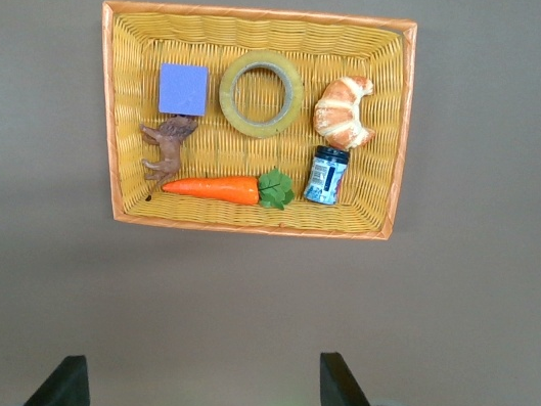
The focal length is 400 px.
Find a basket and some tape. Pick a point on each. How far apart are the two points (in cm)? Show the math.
Basket: pixel (329, 46), depth ~ 53.3 cm
Tape: pixel (268, 60), depth ~ 52.4 cm
Difference in the image plane ~ 8.7 cm
Depth difference = 53.3 - 52.4 = 0.9 cm
Total distance = sqrt(difference in the image plane**2 + depth difference**2) = sqrt(8.7**2 + 0.9**2) = 8.7 cm
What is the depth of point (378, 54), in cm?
53.3
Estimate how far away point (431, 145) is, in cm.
58.6
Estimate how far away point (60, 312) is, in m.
0.663
